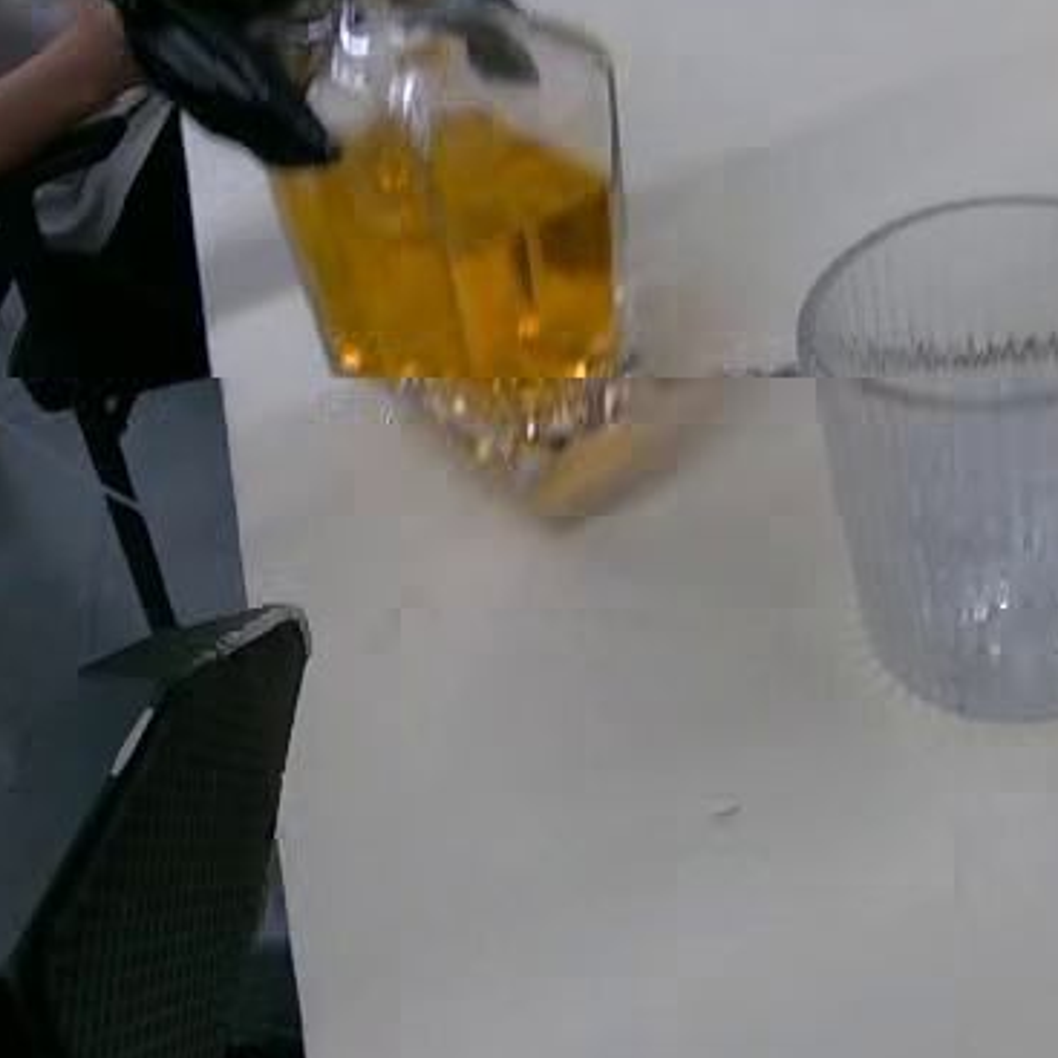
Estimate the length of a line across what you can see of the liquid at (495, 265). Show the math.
Actual span ~ 7.8 cm
Endpoints: (306, 270), (611, 262)
Span in pixels = sqrt((611 - 306)**2 + (270 - 262)**2) = 305 px
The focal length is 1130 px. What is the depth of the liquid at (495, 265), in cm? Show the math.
Distance = focal length * actual span / span in pixels = 1130 * 7.8 / 305 = 28.9 cm
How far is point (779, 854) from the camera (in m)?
0.24
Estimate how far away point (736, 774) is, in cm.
25.7
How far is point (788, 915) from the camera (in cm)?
23.2
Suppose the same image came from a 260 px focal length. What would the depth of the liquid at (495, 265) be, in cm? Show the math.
Distance = focal length * actual span / span in pixels = 260 * 7.8 / 305 = 6.6 cm
